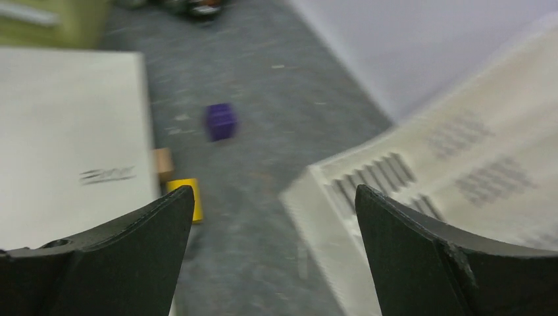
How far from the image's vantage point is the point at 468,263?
0.062m

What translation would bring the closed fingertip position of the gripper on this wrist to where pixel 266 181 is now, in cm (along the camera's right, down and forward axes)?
(-1.4, 1.3, 22.9)

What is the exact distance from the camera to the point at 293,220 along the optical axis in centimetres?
36.6

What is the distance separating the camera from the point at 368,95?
0.551 m

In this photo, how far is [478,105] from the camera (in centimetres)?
38.5

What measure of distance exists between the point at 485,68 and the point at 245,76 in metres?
0.323

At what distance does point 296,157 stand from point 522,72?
294mm

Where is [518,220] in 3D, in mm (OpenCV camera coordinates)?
(327, 84, 382)

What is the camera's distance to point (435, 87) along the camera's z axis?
1.602 feet

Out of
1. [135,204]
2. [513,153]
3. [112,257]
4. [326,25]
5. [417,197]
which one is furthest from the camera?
[326,25]

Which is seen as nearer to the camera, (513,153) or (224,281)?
(224,281)

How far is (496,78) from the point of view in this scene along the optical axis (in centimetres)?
35.4

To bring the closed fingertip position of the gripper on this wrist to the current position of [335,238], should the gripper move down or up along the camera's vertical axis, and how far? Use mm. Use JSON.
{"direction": "down", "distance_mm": 71}

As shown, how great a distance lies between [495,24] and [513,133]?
0.537 ft

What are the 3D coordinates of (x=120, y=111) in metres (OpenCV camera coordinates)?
(-0.170, -0.051, 0.305)

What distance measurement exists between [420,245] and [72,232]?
11.03 inches

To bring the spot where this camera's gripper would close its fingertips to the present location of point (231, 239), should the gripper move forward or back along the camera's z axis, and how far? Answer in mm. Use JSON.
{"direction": "forward", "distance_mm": 177}

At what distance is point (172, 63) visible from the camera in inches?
16.37

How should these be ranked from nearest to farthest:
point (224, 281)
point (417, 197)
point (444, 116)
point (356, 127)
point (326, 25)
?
point (224, 281), point (444, 116), point (417, 197), point (356, 127), point (326, 25)

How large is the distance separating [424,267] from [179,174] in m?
0.304

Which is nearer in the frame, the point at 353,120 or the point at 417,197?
the point at 417,197

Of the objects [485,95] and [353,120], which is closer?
[485,95]

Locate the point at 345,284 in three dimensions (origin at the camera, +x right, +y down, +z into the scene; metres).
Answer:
(0.077, 0.143, 0.322)

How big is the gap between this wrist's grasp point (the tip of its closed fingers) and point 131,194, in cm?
19.1

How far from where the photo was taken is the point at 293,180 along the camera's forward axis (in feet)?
1.299

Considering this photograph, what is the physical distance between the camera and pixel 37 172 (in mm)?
256

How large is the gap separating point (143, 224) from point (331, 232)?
0.827 feet
